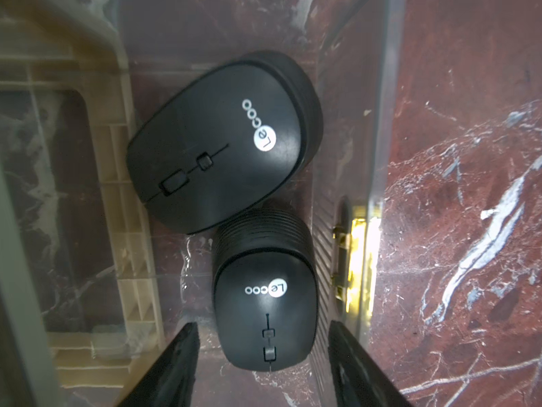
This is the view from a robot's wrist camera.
left-right and up-down from the gripper's centerline to the mouse seen at (235, 133) = 0 in left, 3 in up.
camera depth of the mouse seen at (235, 133) = 4 in.
